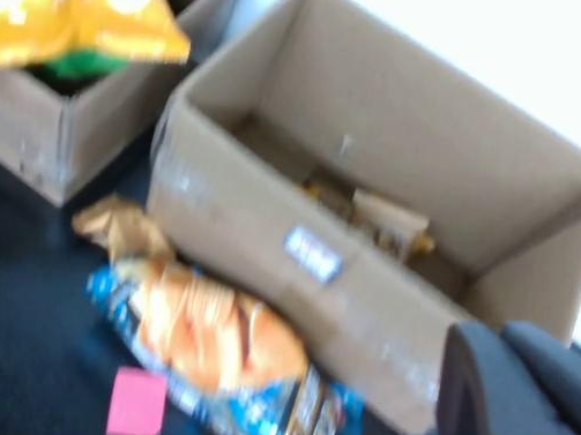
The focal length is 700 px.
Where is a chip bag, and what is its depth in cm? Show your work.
Pixel: (239, 373)
Endpoints: (167, 379), (251, 296)
Apparent span = sqrt((251 - 167)^2 + (379 - 296)^2) = 118 px
True span ≈ 8.5 cm
Distance = focal length * true span / apparent span = 700 * 8.5 / 118 = 50.4 cm
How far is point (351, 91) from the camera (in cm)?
60.0
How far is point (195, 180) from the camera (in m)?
0.502
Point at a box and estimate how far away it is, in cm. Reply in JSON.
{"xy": [322, 88], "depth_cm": 61.6}
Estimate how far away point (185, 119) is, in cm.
45.7
